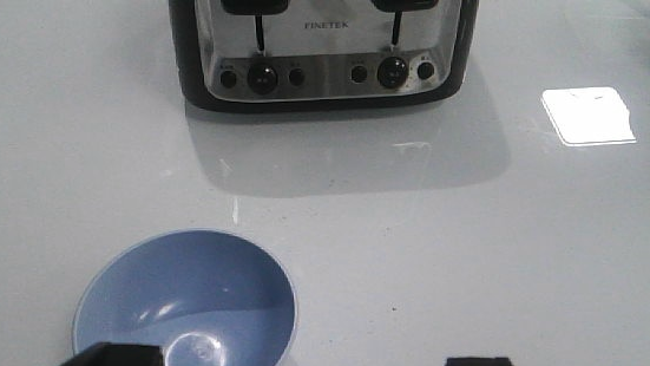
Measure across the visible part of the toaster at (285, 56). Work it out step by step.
Real size ≈ 25.3 cm
Opposite edges: (176, 56), (466, 56)
Apparent size = 466 - 176 = 290 px
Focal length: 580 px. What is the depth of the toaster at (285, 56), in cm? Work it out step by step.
Distance from the camera = focal length × real size / apparent size = 580 × 25.3 / 290 = 50.6 cm
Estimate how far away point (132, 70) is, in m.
0.601
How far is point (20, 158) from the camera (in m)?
0.520
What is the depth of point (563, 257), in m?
0.448
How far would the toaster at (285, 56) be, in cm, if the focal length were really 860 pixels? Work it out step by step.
Distance from the camera = focal length × real size / apparent size = 860 × 25.3 / 290 = 75.0 cm
